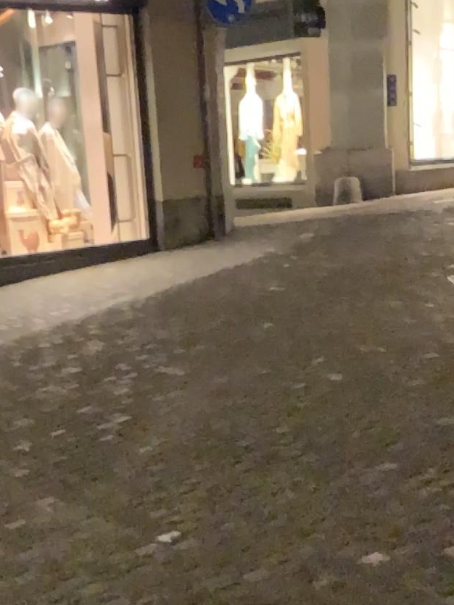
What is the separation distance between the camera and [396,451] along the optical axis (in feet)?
14.6

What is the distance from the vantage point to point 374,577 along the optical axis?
3.40 m

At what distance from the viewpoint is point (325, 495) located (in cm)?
414

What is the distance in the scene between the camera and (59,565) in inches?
153
